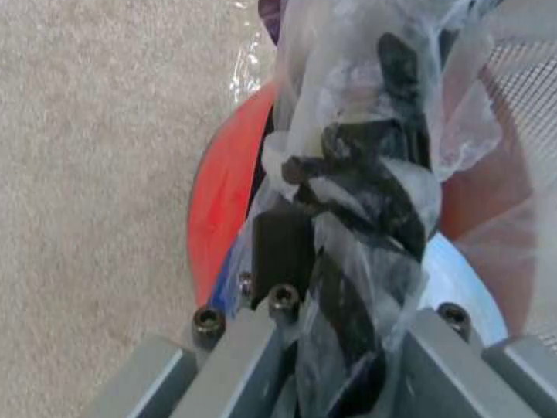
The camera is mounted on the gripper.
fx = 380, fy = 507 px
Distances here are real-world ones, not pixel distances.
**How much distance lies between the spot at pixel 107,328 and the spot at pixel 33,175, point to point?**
0.128 m

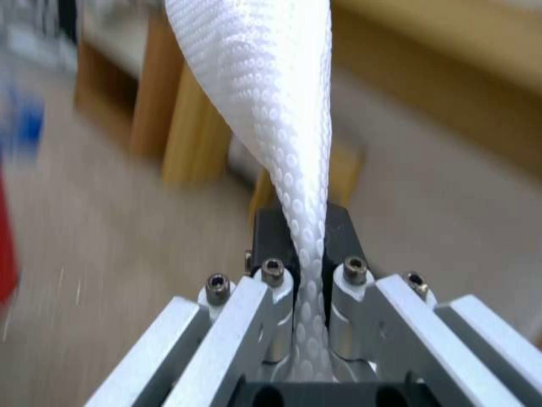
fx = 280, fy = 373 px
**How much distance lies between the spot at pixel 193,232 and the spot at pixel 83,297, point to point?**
0.403 m

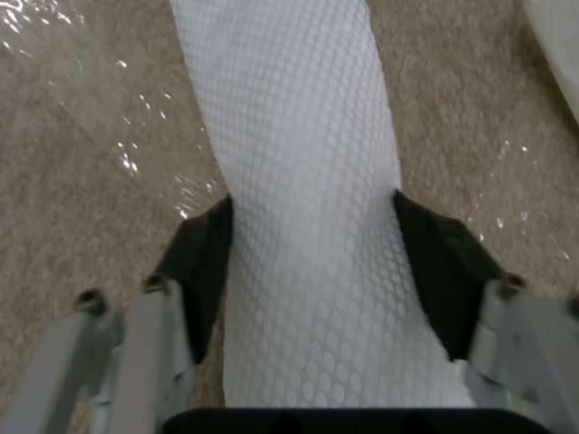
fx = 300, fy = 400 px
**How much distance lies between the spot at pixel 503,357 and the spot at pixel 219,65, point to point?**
0.124 m

